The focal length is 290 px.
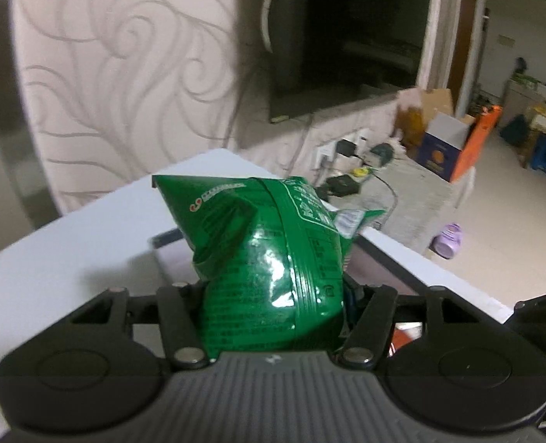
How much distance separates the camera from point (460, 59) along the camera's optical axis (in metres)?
2.03

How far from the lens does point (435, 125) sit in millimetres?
1097

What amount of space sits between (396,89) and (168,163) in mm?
879

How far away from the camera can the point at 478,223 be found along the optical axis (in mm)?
1714

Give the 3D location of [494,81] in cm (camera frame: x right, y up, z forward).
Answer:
(356.1, 217.6, 315.7)

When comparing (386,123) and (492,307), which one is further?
(386,123)

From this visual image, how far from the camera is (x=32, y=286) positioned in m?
0.23

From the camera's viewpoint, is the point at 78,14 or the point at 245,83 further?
the point at 245,83

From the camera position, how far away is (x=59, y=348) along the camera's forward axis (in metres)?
0.05

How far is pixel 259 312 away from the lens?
0.322ft

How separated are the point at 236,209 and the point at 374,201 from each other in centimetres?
94.3

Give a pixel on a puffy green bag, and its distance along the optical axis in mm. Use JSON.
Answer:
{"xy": [270, 274], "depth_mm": 101}

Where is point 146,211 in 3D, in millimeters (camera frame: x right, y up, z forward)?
(-158, 12, 336)

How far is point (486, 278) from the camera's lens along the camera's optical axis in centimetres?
133.2

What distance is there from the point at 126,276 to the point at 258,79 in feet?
1.68

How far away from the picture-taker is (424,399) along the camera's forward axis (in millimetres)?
44

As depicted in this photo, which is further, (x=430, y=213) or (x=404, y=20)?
(x=430, y=213)

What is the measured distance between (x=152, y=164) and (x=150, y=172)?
18 millimetres
